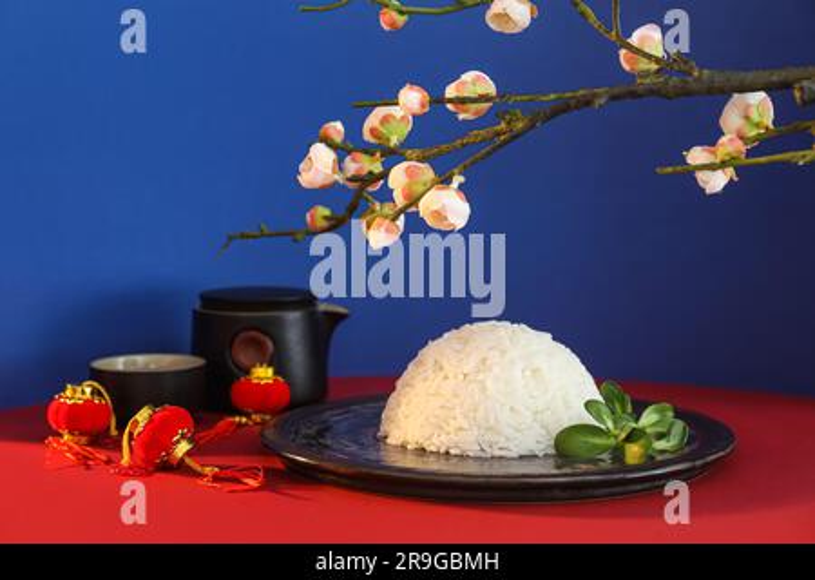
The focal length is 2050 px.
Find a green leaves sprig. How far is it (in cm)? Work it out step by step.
Position in the image: (623, 430)
Edges: (555, 437), (687, 428)
Span in pixels = sqrt((687 - 555)^2 + (437 - 428)^2) = 132 px
Actual span: about 7.2 cm
Depth = focal length * actual span / span in pixels = 2050 * 7.2 / 132 = 111.8 cm
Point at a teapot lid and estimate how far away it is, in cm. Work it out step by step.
Position in the image: (256, 298)
Edges: (200, 298), (316, 299)
Span in pixels = sqrt((316 - 200)^2 + (299 - 298)^2) = 116 px
Actual span: about 7.5 cm
Depth = focal length * actual span / span in pixels = 2050 * 7.5 / 116 = 132.5 cm
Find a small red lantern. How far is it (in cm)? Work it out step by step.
Position in the image: (174, 448)
Edges: (125, 430), (261, 484)
Span in pixels = sqrt((261 - 125)^2 + (484 - 430)^2) = 146 px
Actual span: about 8.1 cm
Depth = focal length * actual span / span in pixels = 2050 * 8.1 / 146 = 113.7 cm
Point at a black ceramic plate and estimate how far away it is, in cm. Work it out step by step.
Position in the image: (469, 479)
Edges: (267, 446), (727, 454)
Span in pixels = sqrt((727 - 267)^2 + (454 - 446)^2) = 460 px
Actual span: about 24.4 cm
Depth = focal length * actual span / span in pixels = 2050 * 24.4 / 460 = 108.7 cm
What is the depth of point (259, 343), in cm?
133.9
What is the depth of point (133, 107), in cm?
139.4
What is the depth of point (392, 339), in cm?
152.5
